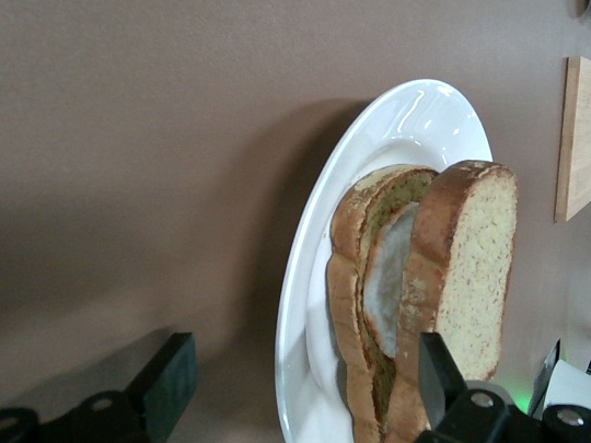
Q1. In this wrist-cam shot, is the white plate at 421,123 right of the fingers? (Y/N)
A1. Y

Q2. What distance along the pointing axis separates the jaws from the white plate at 421,123? Say it as you would aloud.
A2. eight centimetres

Q3. The white plate at 421,123: does the gripper go up or down in its camera picture to point straight at it?
A3. up

